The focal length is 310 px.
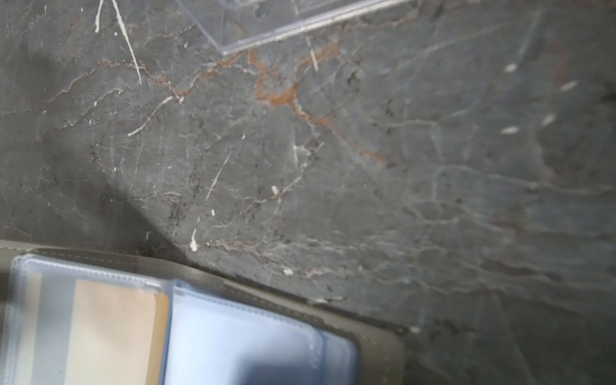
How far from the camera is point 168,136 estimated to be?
0.127 m

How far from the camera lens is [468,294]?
0.263ft

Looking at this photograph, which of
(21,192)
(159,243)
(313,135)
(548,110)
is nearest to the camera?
(548,110)

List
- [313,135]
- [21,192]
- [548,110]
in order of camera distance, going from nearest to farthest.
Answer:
[548,110] < [313,135] < [21,192]

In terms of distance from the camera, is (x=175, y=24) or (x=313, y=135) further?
(x=175, y=24)

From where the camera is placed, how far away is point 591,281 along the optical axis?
74 millimetres

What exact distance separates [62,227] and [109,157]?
56mm

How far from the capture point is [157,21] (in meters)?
0.138

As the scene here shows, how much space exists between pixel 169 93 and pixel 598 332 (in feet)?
0.477

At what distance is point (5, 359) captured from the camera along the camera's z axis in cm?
8.7

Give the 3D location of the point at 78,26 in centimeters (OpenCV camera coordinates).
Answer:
(-13.5, -9.2, 16.8)

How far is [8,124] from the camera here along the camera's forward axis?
199 mm

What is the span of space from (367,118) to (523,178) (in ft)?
0.123

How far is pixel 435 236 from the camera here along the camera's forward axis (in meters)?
0.084

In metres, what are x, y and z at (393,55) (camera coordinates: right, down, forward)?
(0.021, -0.034, 0.095)

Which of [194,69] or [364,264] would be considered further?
[194,69]

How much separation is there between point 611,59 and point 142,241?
147mm

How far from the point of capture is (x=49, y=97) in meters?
0.176

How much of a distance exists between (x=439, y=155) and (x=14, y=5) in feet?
1.036

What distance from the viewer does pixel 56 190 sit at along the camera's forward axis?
0.162 metres

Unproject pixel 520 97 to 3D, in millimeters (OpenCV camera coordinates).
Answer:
(45, -19, 83)

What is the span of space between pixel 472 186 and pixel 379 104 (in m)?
0.031
